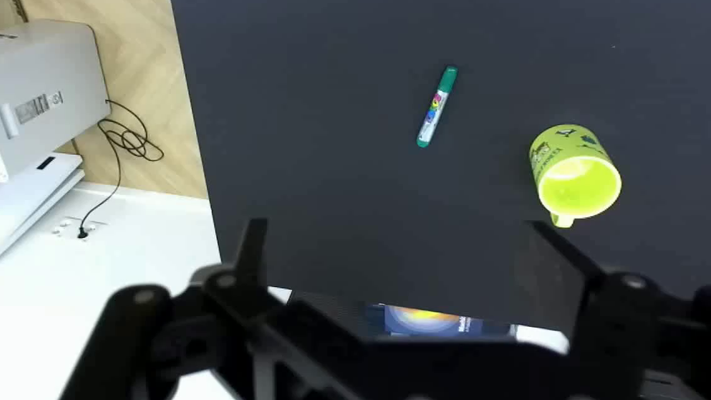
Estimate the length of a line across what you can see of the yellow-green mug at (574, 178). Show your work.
Physical span ≈ 12.2 cm
Endpoints: (546, 129), (595, 214)
Apparent span = √((595 − 546)² + (214 − 129)²) = 98 px
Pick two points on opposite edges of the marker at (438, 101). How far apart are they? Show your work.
Physical span ≈ 12.0 cm
Endpoints: (420, 146), (453, 66)
Apparent span = √((453 − 420)² + (146 − 66)²) = 87 px
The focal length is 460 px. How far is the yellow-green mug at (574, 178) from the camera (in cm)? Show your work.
Distance = focal length × physical span ÷ apparent span = 460 × 12.2 ÷ 98 = 57.3 cm
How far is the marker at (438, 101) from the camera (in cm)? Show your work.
Distance = focal length × physical span ÷ apparent span = 460 × 12.0 ÷ 87 = 63.4 cm
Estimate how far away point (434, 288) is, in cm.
80.6
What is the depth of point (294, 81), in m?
0.676
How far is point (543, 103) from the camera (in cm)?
60.3
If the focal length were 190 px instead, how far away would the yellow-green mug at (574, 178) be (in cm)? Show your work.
Distance = focal length × physical span ÷ apparent span = 190 × 12.2 ÷ 98 = 23.7 cm
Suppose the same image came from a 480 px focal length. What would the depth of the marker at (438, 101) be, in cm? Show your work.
Distance = focal length × physical span ÷ apparent span = 480 × 12.0 ÷ 87 = 66.2 cm
